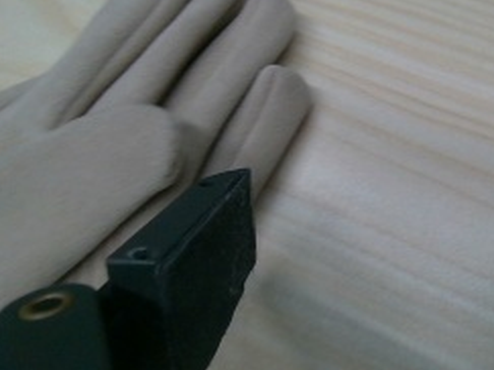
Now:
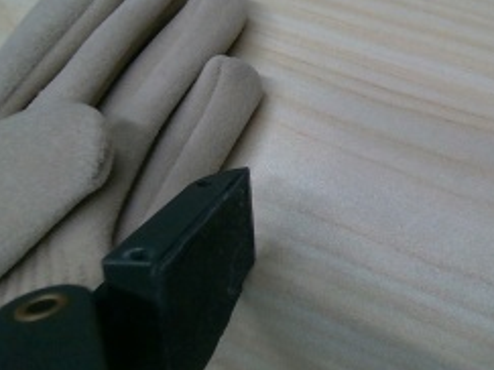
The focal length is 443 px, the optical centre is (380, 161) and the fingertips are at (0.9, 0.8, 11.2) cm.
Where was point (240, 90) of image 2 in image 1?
[292, 99]
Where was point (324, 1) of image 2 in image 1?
[367, 17]
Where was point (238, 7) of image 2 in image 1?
[288, 19]
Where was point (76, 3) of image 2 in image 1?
[139, 9]
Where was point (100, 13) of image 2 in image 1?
[161, 19]
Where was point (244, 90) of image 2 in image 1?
[296, 99]
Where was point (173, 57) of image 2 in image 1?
[230, 65]
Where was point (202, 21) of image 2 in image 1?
[256, 31]
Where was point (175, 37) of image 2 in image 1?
[231, 45]
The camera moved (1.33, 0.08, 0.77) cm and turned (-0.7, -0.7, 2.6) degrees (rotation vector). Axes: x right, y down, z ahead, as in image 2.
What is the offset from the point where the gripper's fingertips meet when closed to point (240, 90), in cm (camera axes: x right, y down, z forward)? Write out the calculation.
Same point in image 1: (292, 99)
Lens distortion: small
Without the rotation = (292, 99) rotated by (0.7, 0.7, -2.6) degrees = (295, 98)
Shift in x = 295 - 240 = 55 px
Pixels from centre = 295 - 380 = -85 px
Depth = (focal length * move right - pixels from centre * move ahead) / shift = (443 * 1.33 - (-85) * 0.77) / 55 = (589.19 - (-65.45)) / 55 = 654.64 / 55 = 11.9 cm
Right of the camera = (x - centre x) * depth / focal length = (240 - 380) * 11.9 / 443 = -3.8 cm
Down from the camera = (y - centre y) * depth / focal length = (90 - 161) * 11.9 / 443 = -1.9 cm
From the fingertips = (right, down, depth) - fingertips = (-3.8, -1.9, 11.9) - (0.9, 0.8, 11.2) = (-4.7, -2.7, 0.7) cm
Between the fingers? no
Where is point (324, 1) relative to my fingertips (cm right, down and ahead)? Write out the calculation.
Same point in image 1: (367, 17)
Lens distortion: small
Without the rotation = (367, 17) rotated by (0.7, 0.7, -2.6) degrees = (366, 12)
Shift in x = 366 - 324 = 42 px
Pixels from centre = 366 - 380 = -14 px
Depth = (focal length * move right - pixels from centre * move ahead) / shift = (443 * 1.33 - (-14) * 0.77) / 42 = (589.19 - (-10.78)) / 42 = 599.97 / 42 = 14.3 cm
Right of the camera = (x - centre x) * depth / focal length = (324 - 380) * 14.3 / 443 = -1.8 cm
Down from the camera = (y - centre y) * depth / focal length = (1 - 161) * 14.3 / 443 = -5.2 cm
From the fingertips = (right, down, depth) - fingertips = (-1.8, -5.2, 14.3) - (0.9, 0.8, 11.2) = (-2.7, -6.0, 3.1) cm
Between the fingers? no
